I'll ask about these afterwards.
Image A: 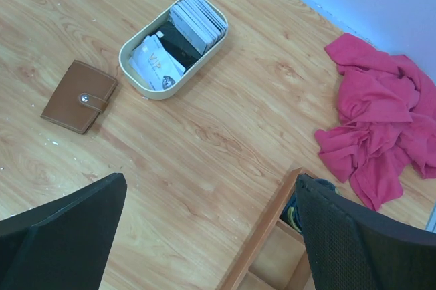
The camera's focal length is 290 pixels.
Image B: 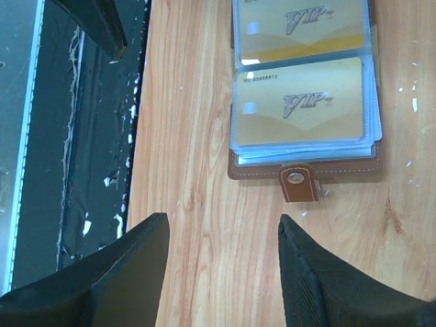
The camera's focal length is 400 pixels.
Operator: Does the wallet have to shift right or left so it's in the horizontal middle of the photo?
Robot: Left.
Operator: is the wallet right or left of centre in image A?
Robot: Left.
